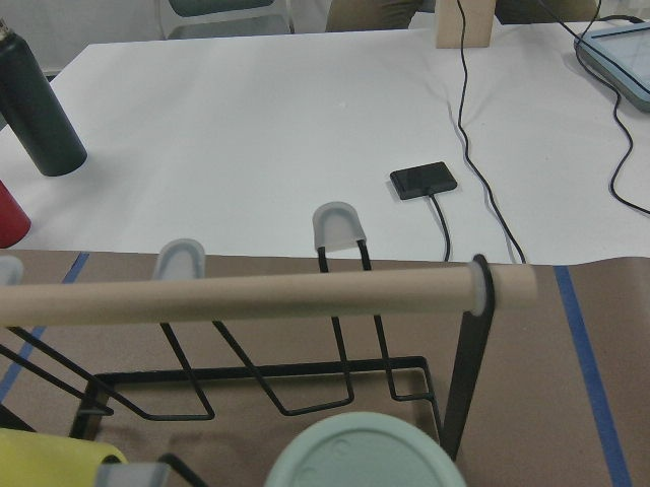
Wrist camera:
Report the depth value at point (x=257, y=182).
[1] 640 millimetres [2] 982 millimetres [3] 418 millimetres

[1]

Depth reading at point (x=131, y=76)?
[1] 1597 millimetres [2] 899 millimetres

[2]

If I drew a straight line from point (x=131, y=76) to point (x=329, y=372), how long would it be?
[1] 1751 millimetres [2] 802 millimetres [3] 3822 millimetres [4] 367 millimetres

[2]

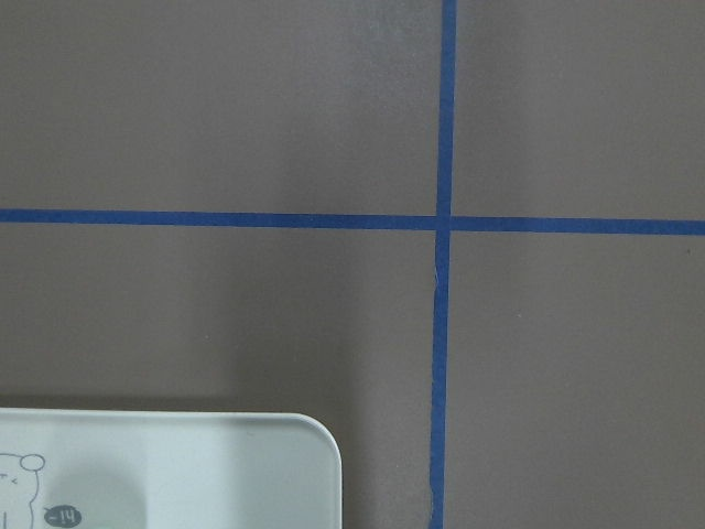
Report the depth value at point (x=51, y=101).
[1] 185 millimetres [2] 782 millimetres [3] 380 millimetres [4] 90 millimetres

[3]

Depth reading at point (x=539, y=509)?
[1] 1440 millimetres [2] 708 millimetres [3] 348 millimetres

[3]

If I drew a straight line from point (x=55, y=417) to point (x=473, y=182), how long would it be?
[1] 234 millimetres [2] 159 millimetres [3] 346 millimetres [4] 510 millimetres

[3]

